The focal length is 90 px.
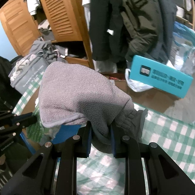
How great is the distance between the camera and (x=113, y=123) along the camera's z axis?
10.5 centimetres

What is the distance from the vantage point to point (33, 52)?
27.66 inches

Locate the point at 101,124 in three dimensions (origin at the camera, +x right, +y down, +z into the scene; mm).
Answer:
(5, 31, 104)

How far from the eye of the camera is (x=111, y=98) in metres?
0.113

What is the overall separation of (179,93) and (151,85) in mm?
170

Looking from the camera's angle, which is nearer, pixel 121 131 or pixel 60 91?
pixel 121 131

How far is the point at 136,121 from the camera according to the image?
0.132 m

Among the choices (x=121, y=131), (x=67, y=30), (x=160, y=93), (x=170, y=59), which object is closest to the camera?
(x=121, y=131)

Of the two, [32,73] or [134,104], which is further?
[32,73]

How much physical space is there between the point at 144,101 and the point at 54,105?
602 mm

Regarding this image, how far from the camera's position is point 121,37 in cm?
41.9

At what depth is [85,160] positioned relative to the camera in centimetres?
25.3

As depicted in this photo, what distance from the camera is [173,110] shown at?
61.1 centimetres

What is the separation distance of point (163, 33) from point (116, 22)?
24.5 centimetres

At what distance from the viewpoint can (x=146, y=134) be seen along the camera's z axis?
272mm

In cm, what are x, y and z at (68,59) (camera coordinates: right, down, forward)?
(-33.8, -43.5, 95.1)

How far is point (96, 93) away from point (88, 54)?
29.74 inches

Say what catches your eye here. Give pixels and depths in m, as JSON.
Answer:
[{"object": "green-and-white checked cloth", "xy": [172, 135], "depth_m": 0.236}]
